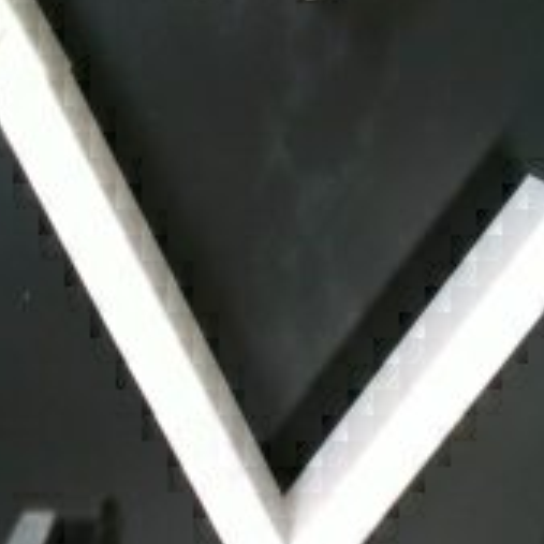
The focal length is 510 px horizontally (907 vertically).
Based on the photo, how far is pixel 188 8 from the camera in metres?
0.222

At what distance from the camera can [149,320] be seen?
8.39 inches

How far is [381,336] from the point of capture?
24.6cm

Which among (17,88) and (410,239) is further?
(410,239)

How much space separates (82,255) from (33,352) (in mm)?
54

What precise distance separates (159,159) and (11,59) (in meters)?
0.060

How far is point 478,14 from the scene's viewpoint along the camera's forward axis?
8.98 inches

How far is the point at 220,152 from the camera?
0.757ft

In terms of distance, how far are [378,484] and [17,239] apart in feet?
0.563

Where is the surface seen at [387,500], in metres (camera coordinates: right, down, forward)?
(0.053, 0.059, 0.228)

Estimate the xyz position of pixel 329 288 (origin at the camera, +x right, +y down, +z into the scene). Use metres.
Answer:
(0.028, 0.004, 0.242)

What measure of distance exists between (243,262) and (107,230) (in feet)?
0.201

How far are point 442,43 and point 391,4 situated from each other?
26 millimetres

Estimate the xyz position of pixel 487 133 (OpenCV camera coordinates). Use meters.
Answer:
(0.102, -0.037, 0.236)

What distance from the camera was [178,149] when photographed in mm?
230

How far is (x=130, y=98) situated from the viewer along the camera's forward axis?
22.6 cm

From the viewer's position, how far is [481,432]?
258 millimetres

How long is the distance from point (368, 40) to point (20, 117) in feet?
0.468

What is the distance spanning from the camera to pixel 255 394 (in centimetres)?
24.8

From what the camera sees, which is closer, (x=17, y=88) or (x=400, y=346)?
(x=17, y=88)

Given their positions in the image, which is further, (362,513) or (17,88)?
(362,513)
